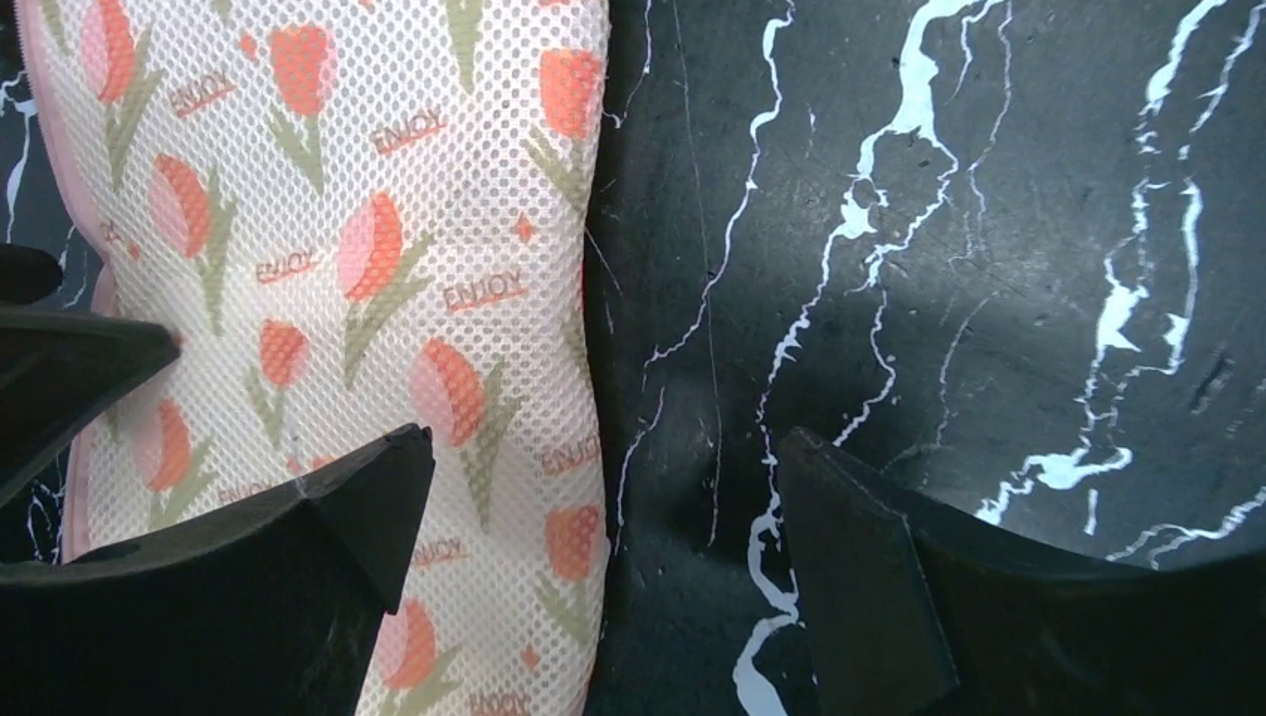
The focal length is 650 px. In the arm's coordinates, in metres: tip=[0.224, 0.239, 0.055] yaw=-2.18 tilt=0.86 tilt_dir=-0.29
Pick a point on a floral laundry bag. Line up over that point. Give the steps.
Floral laundry bag: pixel (323, 155)
Where the gripper would land: (655, 415)
Gap right in the picture ≈ -0.083 m
Gap up in the picture ≈ 0.073 m
Picture right, in the arm's axes = (cos(yaw), sin(yaw)) = (cos(-2.18), sin(-2.18)) = (-0.572, -0.820)
Picture up, in the arm's axes = (-sin(yaw), cos(yaw)) = (0.820, -0.572)
Move = gap right * picture right + gap up * picture up = -0.083 * (-0.572, -0.820) + 0.073 * (0.820, -0.572) = (0.107, 0.026) m
Target = tip + move = (0.224, 0.239) + (0.107, 0.026) = (0.331, 0.265) m
Length of the move = sqrt(0.107^2 + 0.026^2) = 0.110 m
Lined up to begin with (within 0.02 m)? 0.110 >= 0.02, so no
